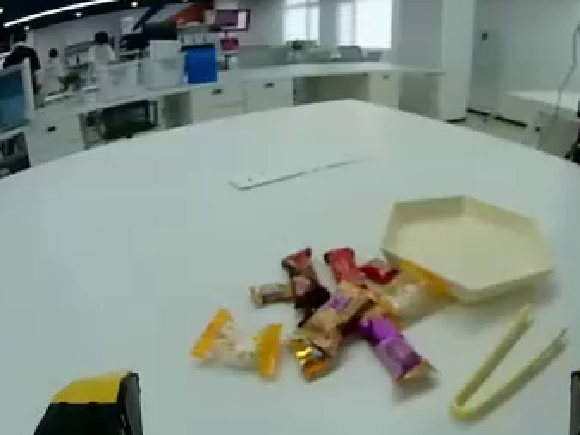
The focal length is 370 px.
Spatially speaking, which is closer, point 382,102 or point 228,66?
point 382,102

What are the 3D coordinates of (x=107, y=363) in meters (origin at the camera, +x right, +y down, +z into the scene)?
(-0.174, 0.131, 0.286)

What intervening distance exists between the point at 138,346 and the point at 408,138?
79.5cm

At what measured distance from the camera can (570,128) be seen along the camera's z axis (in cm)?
169.2

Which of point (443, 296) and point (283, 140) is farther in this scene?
point (283, 140)

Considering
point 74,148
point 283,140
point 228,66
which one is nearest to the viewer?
point 283,140

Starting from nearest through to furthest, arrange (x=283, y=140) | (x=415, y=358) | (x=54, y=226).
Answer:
(x=415, y=358)
(x=54, y=226)
(x=283, y=140)

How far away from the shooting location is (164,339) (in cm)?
31.6

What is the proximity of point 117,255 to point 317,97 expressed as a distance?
11.164ft

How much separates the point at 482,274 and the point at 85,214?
0.627 m

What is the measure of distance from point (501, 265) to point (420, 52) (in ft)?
14.546

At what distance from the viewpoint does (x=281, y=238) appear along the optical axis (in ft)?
1.542

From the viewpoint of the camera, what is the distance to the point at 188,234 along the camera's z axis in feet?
1.619

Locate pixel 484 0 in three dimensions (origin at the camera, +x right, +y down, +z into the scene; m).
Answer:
(2.575, -3.093, 3.889)

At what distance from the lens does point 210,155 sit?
0.813 m

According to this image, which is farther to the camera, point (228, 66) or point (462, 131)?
point (228, 66)

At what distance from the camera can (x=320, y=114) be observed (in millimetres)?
1159

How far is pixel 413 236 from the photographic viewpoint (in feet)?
1.449

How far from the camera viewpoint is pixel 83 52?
5.133 metres

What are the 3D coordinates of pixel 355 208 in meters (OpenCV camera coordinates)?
(0.097, -0.013, 0.533)

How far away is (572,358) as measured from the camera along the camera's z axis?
234 millimetres

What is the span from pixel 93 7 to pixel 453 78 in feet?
21.122

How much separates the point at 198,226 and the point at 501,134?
424.1 cm
